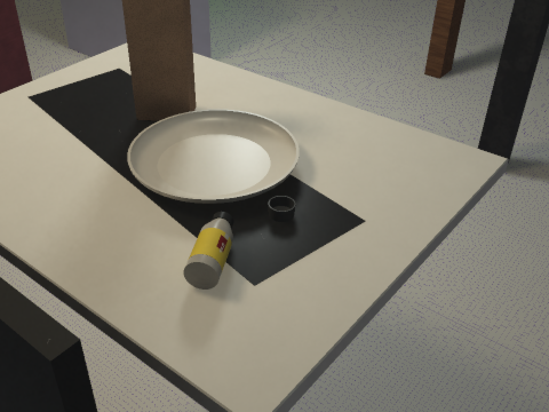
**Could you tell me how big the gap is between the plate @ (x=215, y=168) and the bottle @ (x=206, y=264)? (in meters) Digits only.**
0.037

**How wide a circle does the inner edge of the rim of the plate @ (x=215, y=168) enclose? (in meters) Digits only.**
0.267

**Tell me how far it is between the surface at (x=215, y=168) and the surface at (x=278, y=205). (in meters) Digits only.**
0.139

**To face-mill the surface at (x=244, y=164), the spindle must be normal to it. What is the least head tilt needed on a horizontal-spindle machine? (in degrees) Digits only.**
90

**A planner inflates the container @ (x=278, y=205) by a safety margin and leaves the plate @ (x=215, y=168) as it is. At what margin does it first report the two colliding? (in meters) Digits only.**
0.014

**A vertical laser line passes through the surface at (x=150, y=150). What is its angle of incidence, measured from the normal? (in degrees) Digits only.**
21

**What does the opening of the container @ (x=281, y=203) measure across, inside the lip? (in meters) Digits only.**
0.036

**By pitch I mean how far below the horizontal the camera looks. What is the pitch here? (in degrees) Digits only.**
36

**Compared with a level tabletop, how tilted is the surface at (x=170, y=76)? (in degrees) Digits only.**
90

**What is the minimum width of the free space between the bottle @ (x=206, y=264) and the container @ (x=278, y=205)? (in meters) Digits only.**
0.063

